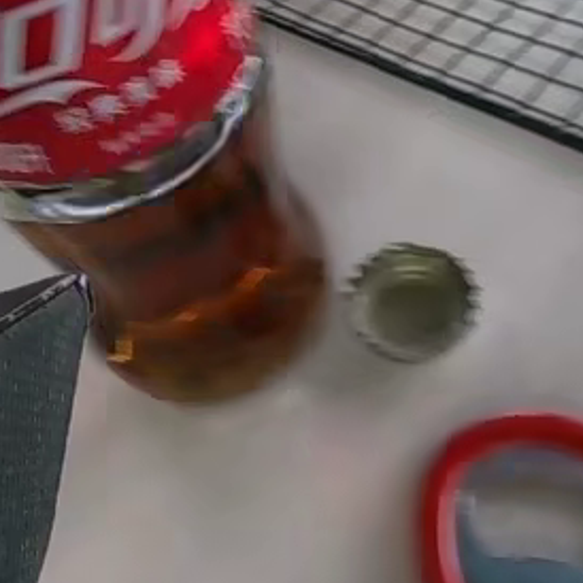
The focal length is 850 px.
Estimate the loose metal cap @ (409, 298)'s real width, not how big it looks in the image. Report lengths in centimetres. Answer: 2.7 cm, roughly.
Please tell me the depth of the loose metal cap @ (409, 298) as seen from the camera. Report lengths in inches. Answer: I'd say 7.2 in.
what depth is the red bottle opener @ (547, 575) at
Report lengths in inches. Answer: About 5.7 in.
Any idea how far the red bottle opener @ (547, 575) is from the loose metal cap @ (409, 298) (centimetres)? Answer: 6.1 cm
